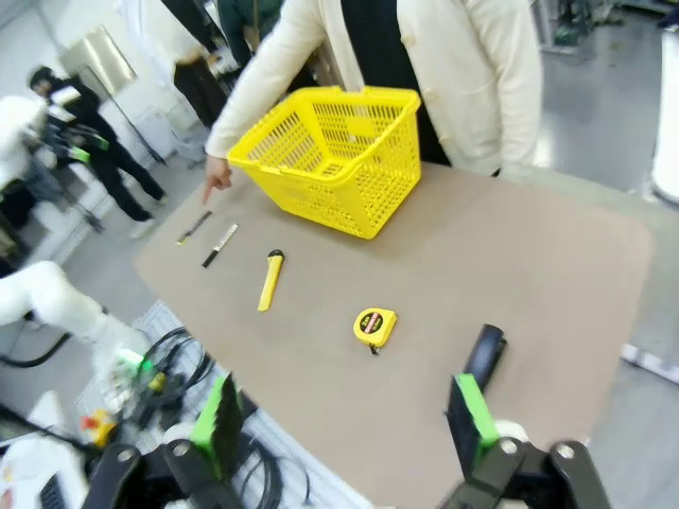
<question>Out of the surface at (265, 211) and the stapler seen at (485, 355), which one is the farther away?</question>
<answer>The surface at (265, 211)</answer>
<question>How far is the surface at (353, 244) from me, looking through this camera? (Unit: meters)</question>
<answer>Approximately 0.775 m</answer>
<question>Is the surface at (611, 271) nearer the camera than the surface at (420, 112) is?</question>
<answer>Yes</answer>
<question>How far away does the surface at (431, 246) sit from the point where this was shot? (Unit: meters)</question>
<answer>Approximately 0.673 m</answer>
<question>Of the two, the surface at (622, 187) and the surface at (139, 338), which is closest to the camera?</question>
<answer>The surface at (139, 338)</answer>
